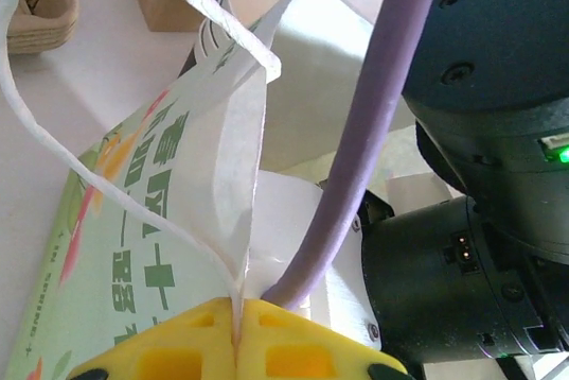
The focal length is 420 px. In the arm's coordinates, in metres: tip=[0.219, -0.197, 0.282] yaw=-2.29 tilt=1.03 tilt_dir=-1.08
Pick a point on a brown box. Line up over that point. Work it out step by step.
Brown box: pixel (167, 13)
Where the gripper would land: (50, 365)
Error right in the image ≈ 0.050 m
Error up in the image ≈ 0.348 m
Image right, in the arm's axes = (cos(yaw), sin(yaw)) = (cos(-2.29), sin(-2.29)) = (-0.659, -0.752)
Image up, in the arm's axes = (-sin(yaw), cos(yaw)) = (0.752, -0.659)
Move = error right × image right + error up × image up = 0.050 × (-0.659, -0.752) + 0.348 × (0.752, -0.659) = (0.229, -0.267) m
Target = tip + move = (0.219, -0.197) + (0.229, -0.267) = (0.448, -0.464) m
Distance to move = √(0.229² + (-0.267)²) = 0.352 m
Lined up already (within 0.02 m)? 0.352 ≥ 0.02, so no
